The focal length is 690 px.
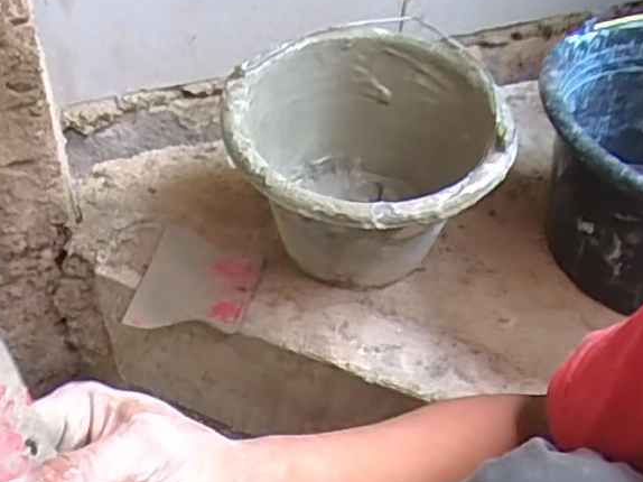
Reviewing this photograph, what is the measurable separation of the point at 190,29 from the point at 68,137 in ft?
0.661

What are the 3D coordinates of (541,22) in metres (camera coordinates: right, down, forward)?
(0.343, -0.340, 1.077)

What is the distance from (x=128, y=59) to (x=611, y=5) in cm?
78.8

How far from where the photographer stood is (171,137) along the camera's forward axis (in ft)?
3.080

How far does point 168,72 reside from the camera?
88.9 centimetres

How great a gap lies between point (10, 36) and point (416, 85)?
37.2cm

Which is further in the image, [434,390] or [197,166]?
[197,166]

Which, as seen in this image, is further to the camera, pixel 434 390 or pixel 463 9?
pixel 463 9

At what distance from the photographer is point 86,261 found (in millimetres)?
698

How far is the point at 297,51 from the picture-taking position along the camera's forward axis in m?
0.667

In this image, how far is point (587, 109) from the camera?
2.385 feet

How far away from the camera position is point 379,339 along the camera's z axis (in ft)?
2.129

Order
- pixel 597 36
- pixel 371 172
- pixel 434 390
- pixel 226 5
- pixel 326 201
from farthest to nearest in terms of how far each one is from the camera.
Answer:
pixel 226 5
pixel 371 172
pixel 597 36
pixel 434 390
pixel 326 201

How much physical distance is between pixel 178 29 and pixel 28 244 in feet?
1.080

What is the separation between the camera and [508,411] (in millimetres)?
456

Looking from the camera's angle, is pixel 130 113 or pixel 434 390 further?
pixel 130 113

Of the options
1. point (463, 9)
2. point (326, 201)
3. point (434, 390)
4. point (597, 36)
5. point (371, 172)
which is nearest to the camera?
point (326, 201)

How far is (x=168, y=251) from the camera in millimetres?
688

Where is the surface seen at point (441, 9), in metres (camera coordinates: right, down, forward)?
(0.183, -0.351, 1.050)

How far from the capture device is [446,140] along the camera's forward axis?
69.0cm

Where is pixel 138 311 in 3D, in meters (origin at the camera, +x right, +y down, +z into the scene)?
(-0.168, 0.064, 0.639)

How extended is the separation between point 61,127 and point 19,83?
28.8cm

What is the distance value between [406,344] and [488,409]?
194mm
